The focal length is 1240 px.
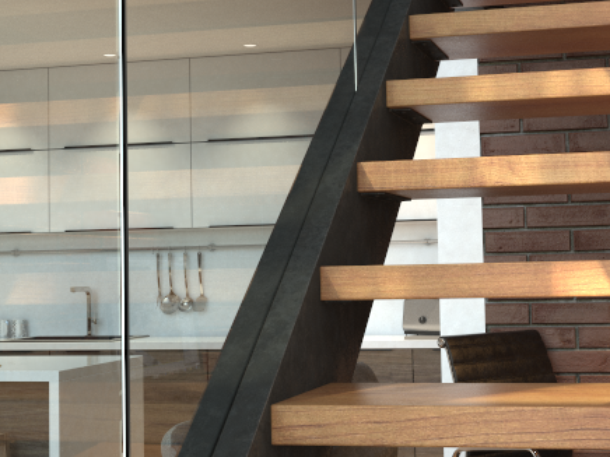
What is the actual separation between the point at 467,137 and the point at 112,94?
3187 millimetres

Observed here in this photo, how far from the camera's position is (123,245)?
1.28 m

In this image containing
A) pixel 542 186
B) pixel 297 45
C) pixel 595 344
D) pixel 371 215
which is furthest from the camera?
pixel 595 344

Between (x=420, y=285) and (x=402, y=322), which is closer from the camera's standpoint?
(x=420, y=285)

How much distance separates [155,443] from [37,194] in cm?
36

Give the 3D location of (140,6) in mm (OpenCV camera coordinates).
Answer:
(-176, -238, 1324)

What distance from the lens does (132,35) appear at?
1301 millimetres

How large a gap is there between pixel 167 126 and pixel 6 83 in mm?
357

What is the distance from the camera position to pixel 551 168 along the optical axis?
6.53 ft

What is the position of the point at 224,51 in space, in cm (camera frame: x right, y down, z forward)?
(-10, -23, 158)

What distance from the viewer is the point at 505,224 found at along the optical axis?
169 inches

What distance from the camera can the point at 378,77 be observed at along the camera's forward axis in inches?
91.1

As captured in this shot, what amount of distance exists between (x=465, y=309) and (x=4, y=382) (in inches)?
134

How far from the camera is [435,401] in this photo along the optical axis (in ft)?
5.17

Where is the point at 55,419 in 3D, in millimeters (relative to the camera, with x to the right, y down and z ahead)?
(-222, 170, 1118)

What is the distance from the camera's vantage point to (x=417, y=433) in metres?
1.53

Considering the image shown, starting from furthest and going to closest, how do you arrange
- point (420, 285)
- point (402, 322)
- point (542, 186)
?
1. point (402, 322)
2. point (542, 186)
3. point (420, 285)

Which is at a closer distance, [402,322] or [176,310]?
[176,310]

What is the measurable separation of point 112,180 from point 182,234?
19 centimetres

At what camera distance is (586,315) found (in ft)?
13.8

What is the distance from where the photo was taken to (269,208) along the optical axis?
1748mm

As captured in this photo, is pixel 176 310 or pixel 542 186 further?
pixel 542 186

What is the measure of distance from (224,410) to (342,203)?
0.53m
